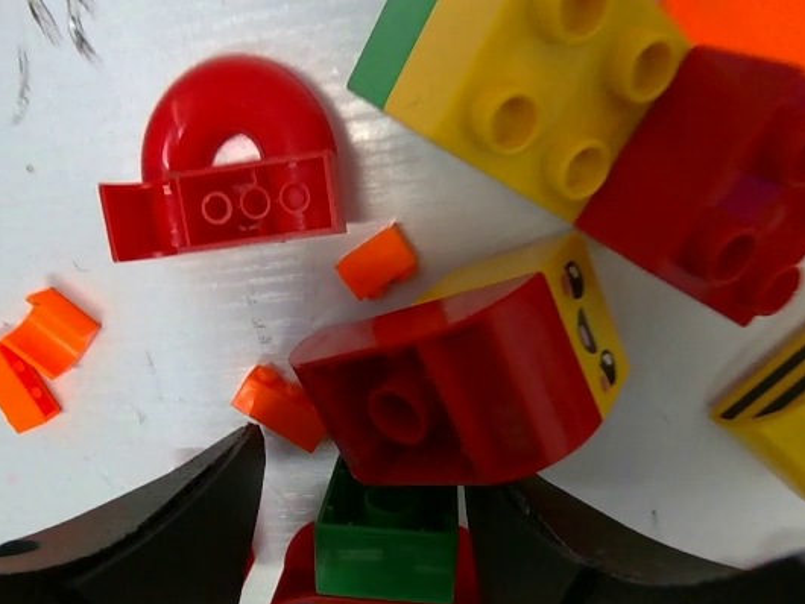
Which way could the yellow brick near <533, 90> slide in the image and risk hitting the small green plastic brick near <385, 537>, left or right?
Answer: left
If a photographer sorted just the yellow brick near <533, 90> and the small green plastic brick near <385, 537> into near and far layers, would the small green plastic brick near <385, 537> go in the background or the foreground?
Answer: the background
Because of the yellow brick near <533, 90>, which side of the frame is the safe lane, right or left?
Answer: left
